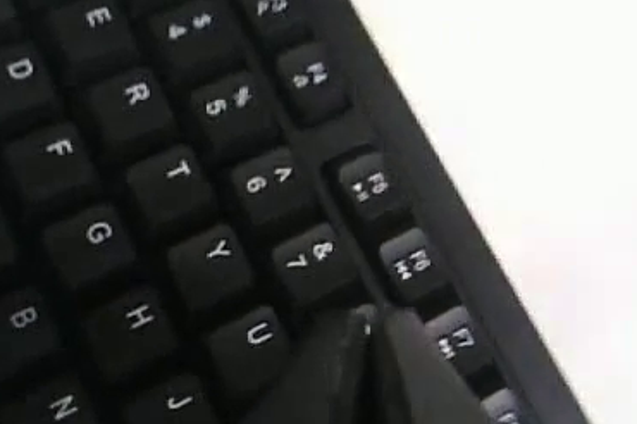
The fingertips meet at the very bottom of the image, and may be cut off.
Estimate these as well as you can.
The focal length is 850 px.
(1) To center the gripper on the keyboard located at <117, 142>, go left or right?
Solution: left
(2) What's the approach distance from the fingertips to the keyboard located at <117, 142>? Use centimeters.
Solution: roughly 6.5 cm
